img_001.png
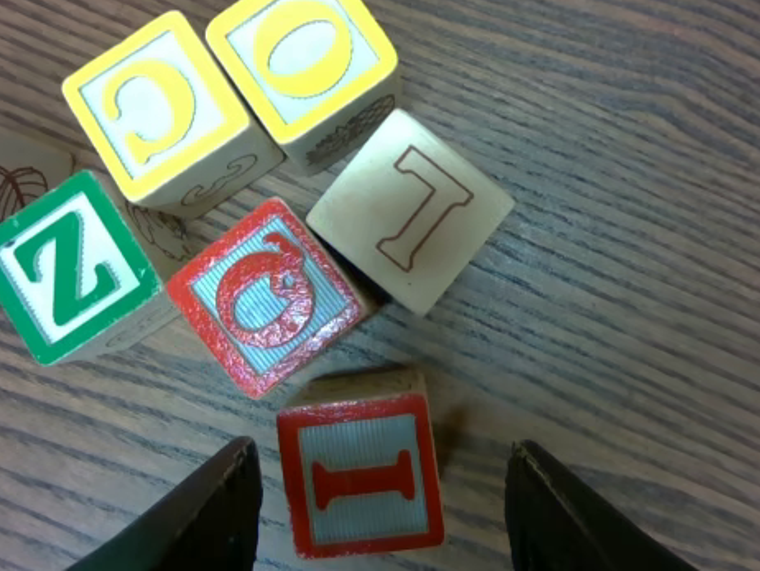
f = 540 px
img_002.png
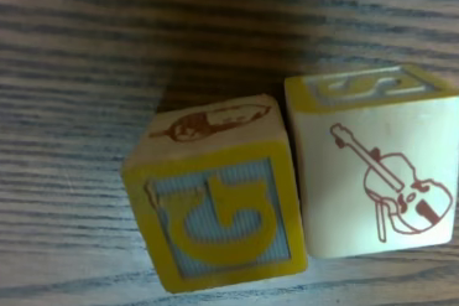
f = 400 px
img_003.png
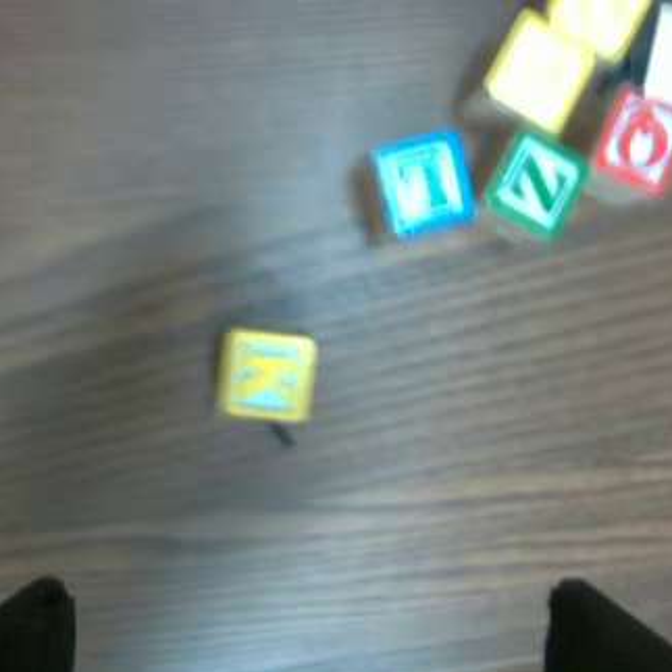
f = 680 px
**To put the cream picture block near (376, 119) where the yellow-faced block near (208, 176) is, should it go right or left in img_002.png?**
Left.

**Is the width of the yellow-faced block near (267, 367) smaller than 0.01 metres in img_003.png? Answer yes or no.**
No.

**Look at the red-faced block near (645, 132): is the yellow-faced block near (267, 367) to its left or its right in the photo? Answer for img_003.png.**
Left.

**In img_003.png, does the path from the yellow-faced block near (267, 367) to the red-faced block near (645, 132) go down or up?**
Up.

